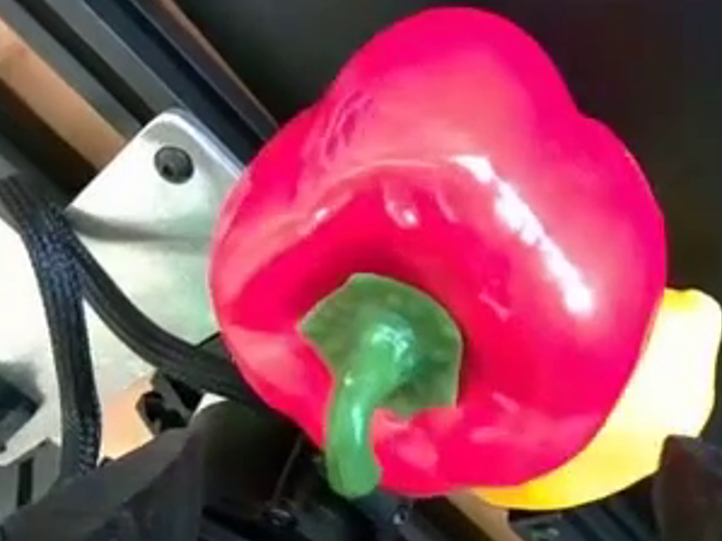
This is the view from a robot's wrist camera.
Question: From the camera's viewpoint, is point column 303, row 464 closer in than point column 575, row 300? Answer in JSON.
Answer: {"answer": false}

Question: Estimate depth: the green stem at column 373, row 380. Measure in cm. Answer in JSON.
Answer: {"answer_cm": 11.4}

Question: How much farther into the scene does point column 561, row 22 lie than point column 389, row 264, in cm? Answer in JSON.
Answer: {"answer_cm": 4.2}

